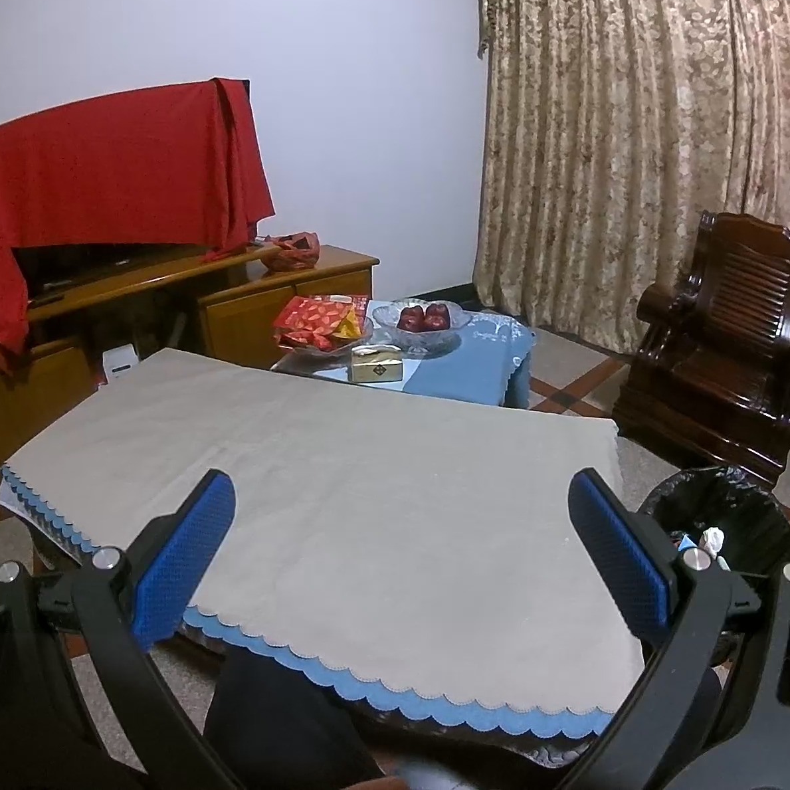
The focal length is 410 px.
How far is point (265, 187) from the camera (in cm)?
143.5
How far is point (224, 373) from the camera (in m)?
0.988
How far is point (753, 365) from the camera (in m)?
1.376
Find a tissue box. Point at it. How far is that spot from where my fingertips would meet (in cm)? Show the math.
Where the fingertips would meet: at (402, 469), depth ~ 13.1 cm
Tissue box: at (371, 362), depth ~ 92.9 cm
Ahead = object depth - fingertip depth = 92.9 - 13.1 = 79.8 cm
Right of the fingertips ~ -7.1 cm
Down from the fingertips ~ -3.5 cm
Straight-line distance = sqrt(ahead**2 + right**2 + down**2) = sqrt(79.8**2 + (-7.1)**2 + (-3.5)**2) = 80.2 cm
